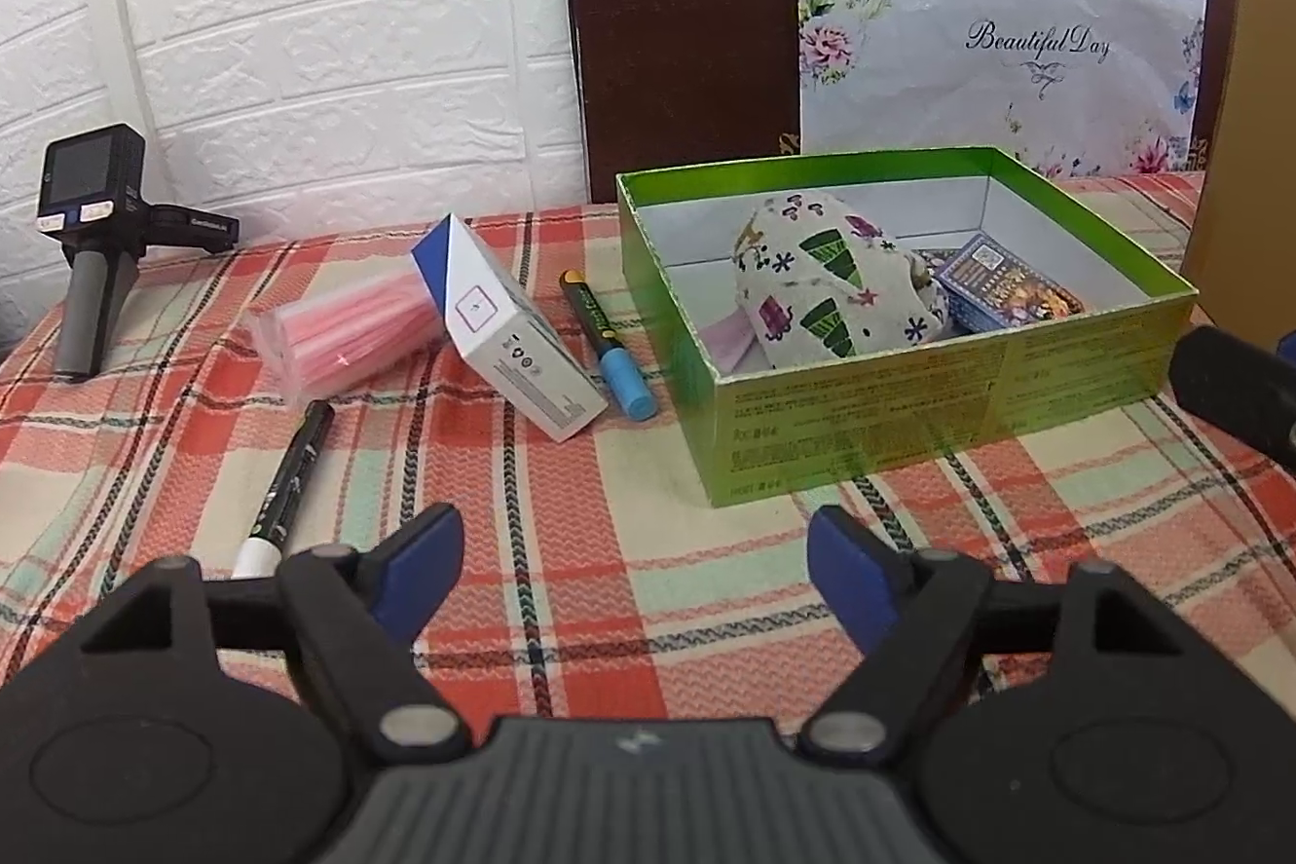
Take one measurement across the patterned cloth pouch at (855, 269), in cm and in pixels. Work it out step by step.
Real size: about 9.8 cm
Edges: (736, 290), (920, 258)
Size in the image = sqrt((920 - 736)^2 + (290 - 258)^2) = 187 px
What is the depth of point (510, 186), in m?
0.58
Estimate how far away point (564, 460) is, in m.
0.33
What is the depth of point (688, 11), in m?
0.50
